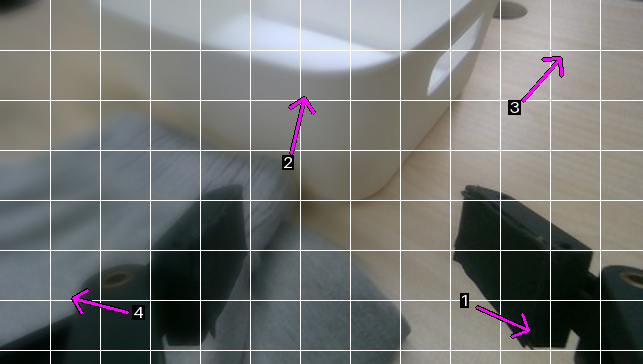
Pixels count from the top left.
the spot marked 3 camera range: 0.290 m
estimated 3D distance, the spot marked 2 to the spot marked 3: 0.278 m
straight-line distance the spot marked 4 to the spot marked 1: 0.187 m
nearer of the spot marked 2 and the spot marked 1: the spot marked 1
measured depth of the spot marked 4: 0.157 m
